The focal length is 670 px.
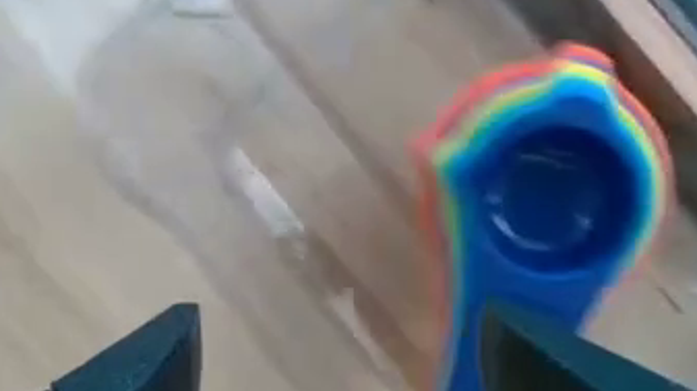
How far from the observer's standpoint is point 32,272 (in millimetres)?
308

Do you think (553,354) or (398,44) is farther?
(398,44)

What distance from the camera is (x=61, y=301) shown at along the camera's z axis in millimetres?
307

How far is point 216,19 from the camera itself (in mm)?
309

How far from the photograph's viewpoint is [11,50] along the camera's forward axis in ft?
1.021

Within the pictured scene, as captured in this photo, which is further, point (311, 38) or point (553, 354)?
point (311, 38)

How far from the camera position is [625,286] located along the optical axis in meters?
0.300

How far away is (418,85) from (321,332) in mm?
118

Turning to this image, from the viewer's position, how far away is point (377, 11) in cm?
30.6

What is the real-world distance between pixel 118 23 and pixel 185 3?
3.3 cm

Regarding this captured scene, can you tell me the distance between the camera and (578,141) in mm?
226

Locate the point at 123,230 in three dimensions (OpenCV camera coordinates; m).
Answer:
(-0.106, 0.016, 0.307)

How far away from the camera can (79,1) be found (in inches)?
12.23

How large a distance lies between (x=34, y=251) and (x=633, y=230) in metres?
0.255

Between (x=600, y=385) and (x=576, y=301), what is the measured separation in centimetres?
15.2

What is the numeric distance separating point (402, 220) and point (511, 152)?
0.085 meters

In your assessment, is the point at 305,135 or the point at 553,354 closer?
the point at 553,354

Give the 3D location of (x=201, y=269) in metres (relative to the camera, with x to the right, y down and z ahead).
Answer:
(-0.068, 0.034, 0.306)

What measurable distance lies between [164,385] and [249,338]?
0.230m

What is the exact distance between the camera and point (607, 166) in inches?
8.87

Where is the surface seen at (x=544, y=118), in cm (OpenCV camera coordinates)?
(6.3, -2.5, 22.6)
